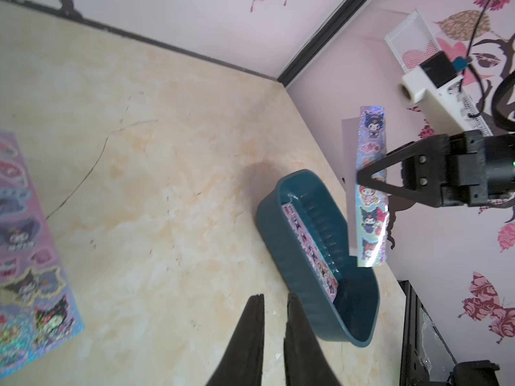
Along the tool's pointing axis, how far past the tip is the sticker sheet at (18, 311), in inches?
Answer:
1.2 inches
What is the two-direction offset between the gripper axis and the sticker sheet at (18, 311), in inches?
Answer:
6.7 inches left and 1.9 inches down
